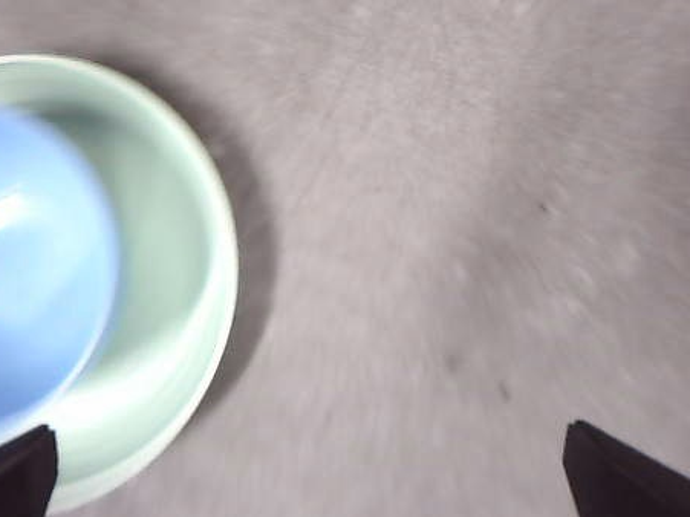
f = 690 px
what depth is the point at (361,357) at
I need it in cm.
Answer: 30
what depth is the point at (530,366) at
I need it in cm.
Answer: 30
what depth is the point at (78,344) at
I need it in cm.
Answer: 29
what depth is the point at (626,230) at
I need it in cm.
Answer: 30
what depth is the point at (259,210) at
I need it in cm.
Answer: 31
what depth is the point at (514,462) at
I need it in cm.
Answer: 29
